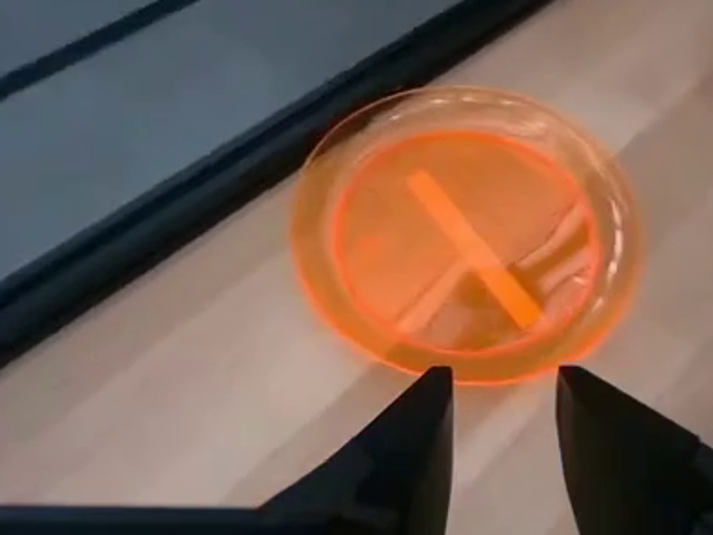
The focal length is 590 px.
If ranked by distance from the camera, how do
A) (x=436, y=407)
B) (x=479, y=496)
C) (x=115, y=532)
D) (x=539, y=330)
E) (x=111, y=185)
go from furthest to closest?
(x=111, y=185) > (x=539, y=330) > (x=479, y=496) > (x=436, y=407) > (x=115, y=532)

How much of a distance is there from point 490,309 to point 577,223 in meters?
0.06

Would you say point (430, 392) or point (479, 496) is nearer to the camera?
point (430, 392)

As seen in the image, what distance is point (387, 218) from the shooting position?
0.28m

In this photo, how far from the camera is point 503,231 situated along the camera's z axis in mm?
268

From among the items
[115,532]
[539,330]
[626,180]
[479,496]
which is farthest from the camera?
[626,180]

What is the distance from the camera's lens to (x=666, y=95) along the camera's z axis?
304 millimetres

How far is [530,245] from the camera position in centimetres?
26.3

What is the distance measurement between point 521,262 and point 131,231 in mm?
169

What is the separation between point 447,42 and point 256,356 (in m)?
0.19

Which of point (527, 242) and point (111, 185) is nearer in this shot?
point (527, 242)

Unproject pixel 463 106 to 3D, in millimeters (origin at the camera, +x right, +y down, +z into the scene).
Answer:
(57, -85, 307)

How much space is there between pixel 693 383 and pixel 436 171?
5.98 inches

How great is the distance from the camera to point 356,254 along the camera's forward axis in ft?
0.88

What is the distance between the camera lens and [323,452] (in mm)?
225

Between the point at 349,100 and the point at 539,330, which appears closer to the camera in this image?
the point at 539,330

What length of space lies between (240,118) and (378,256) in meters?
0.11

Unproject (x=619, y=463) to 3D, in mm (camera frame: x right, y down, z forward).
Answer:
(34, 25, 70)

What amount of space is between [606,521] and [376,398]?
0.532 ft

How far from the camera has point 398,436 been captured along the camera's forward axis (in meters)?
0.07

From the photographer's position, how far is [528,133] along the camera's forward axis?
0.973 ft

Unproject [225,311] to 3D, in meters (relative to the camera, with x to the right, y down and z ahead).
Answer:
(-0.054, 0.019, 0.258)

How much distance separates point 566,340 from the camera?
9.37 inches
